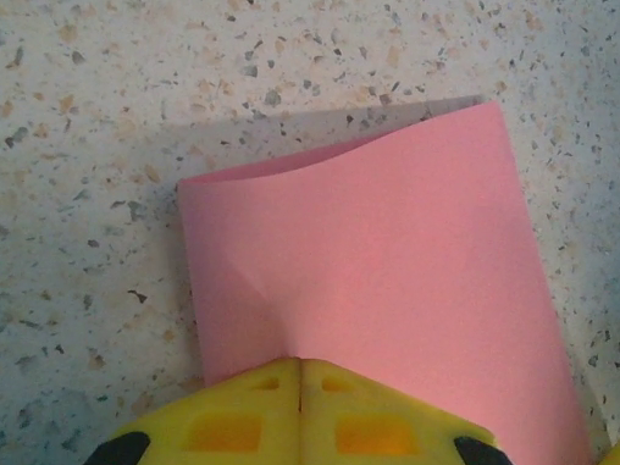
[request] Find the depth of the spot at <204, 153>. A rough figure will do.
[reply] 91 millimetres
[request] How far away does the spot at <459, 212> sit from the point where this was shot? A rough figure will do.
[reply] 119 millimetres
[request] How far do you reckon the spot at <420, 269> is from the spot at <164, 175>? A rough figure will do.
[reply] 62 millimetres
[request] Could you estimate how far the spot at <498, 336> is from the camera? A rough figure will do.
[reply] 123 millimetres
[request] From this vantage point, how far off is the spot at <420, 269>? A rough figure will do.
[reply] 112 millimetres
[request] Need depth of the spot at <315, 444> from the camera. A rough figure will do.
[reply] 63 millimetres
